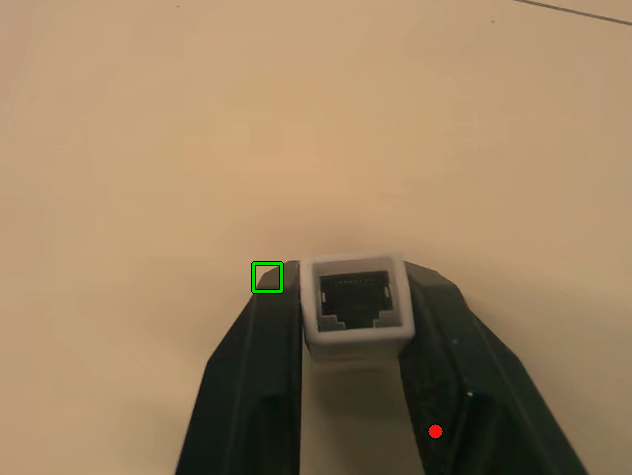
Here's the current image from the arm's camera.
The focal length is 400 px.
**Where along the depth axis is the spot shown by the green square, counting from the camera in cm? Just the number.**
7.9

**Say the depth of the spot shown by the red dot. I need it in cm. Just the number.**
6.7

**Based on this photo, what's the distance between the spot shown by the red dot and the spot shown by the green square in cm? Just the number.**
4.0

